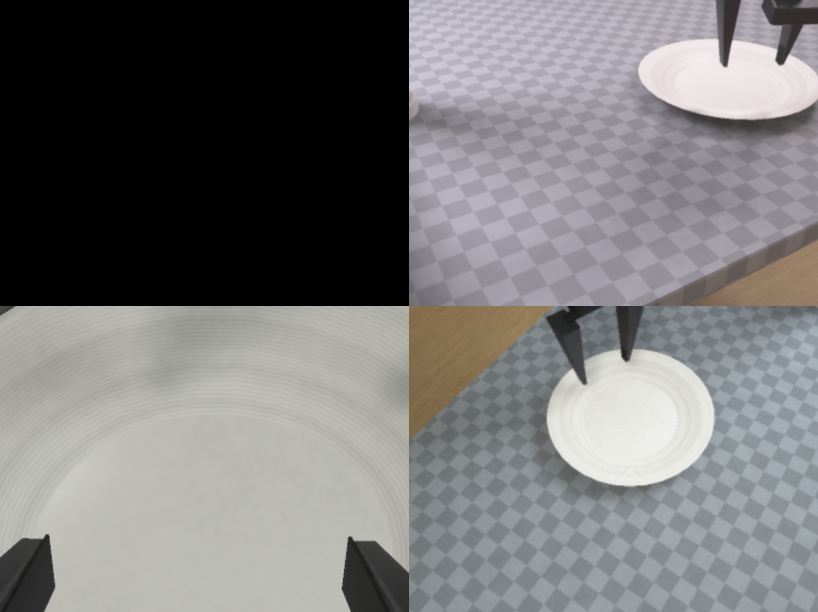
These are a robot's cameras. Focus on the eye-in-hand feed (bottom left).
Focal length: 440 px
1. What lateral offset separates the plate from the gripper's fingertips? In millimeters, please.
Right by 4 mm
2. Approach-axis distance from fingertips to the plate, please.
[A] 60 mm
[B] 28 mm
A
